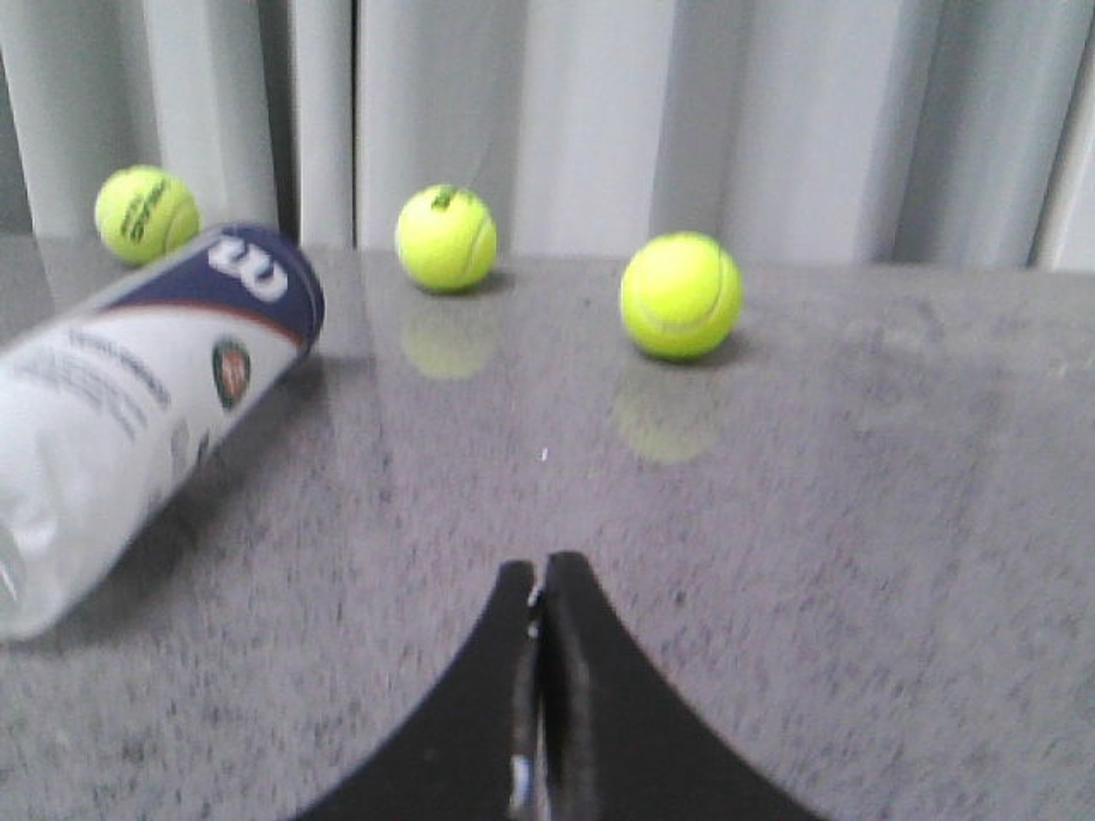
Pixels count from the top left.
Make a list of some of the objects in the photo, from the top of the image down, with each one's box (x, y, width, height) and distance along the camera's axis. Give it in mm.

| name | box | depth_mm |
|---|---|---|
| yellow tennis ball | [94, 166, 106, 99] | 577 |
| yellow tennis ball | [395, 185, 101, 107] | 545 |
| white and blue bottle | [0, 224, 323, 416] | 272 |
| yellow tennis ball | [619, 233, 124, 126] | 444 |

